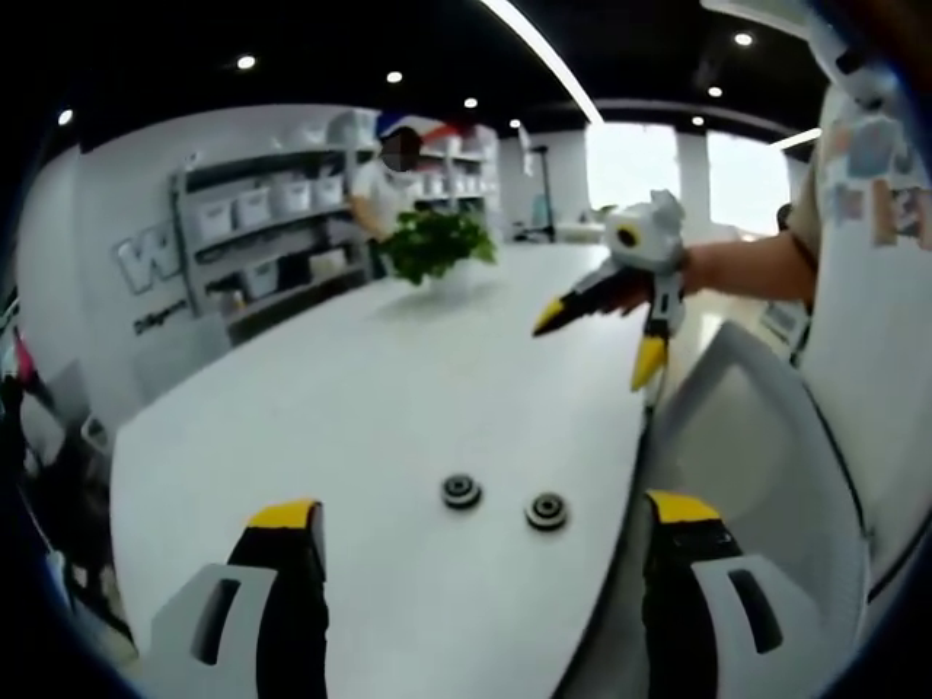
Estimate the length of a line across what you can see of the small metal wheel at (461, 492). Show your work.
Physical span ≈ 4.2 cm
Opposite edges: (441, 492), (481, 492)
Span in pixels = 481 − 441 = 40 px
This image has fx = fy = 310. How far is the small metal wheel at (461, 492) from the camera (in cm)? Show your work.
Depth = focal length × physical span / span in pixels = 310 × 4.2 / 40 = 32.5 cm
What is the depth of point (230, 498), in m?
0.304
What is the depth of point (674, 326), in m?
0.248
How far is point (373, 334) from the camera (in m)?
0.788
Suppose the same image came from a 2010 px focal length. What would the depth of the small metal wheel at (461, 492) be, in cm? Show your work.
Depth = focal length × physical span / span in pixels = 2010 × 4.2 / 40 = 211.1 cm
